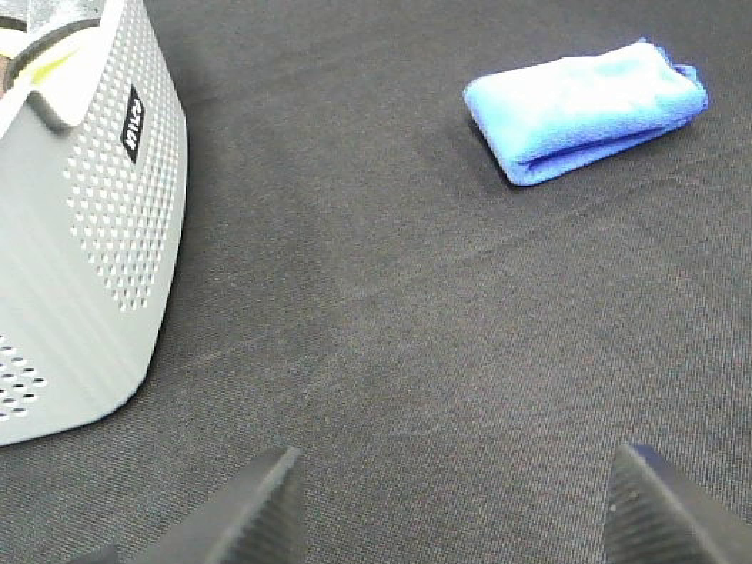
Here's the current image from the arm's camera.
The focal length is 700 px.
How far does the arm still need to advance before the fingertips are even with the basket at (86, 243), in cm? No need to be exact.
I'd say 27 cm.
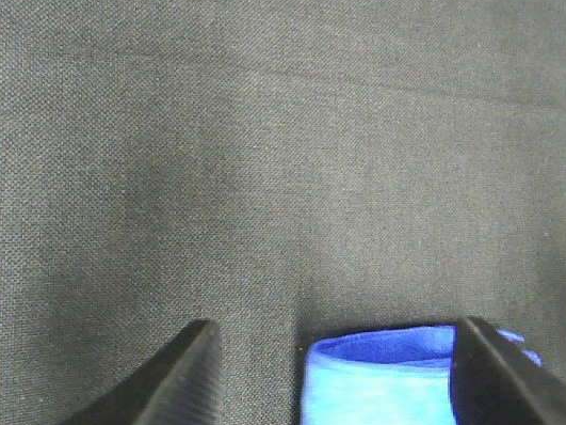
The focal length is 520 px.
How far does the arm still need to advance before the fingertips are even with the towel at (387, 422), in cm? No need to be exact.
I'd say 11 cm.
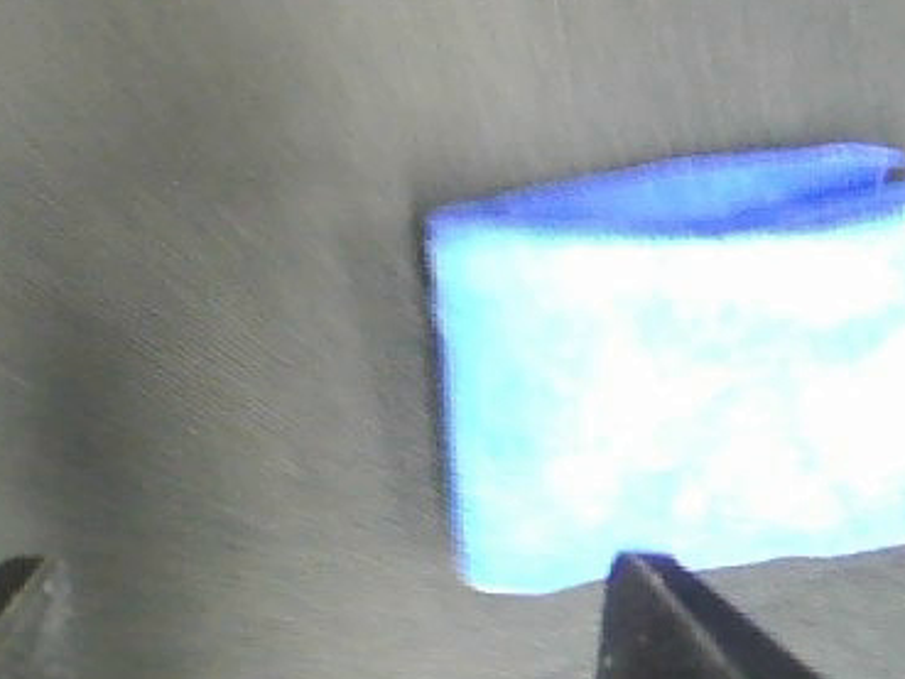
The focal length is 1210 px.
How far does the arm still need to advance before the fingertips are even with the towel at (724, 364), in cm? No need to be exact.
I'd say 22 cm.
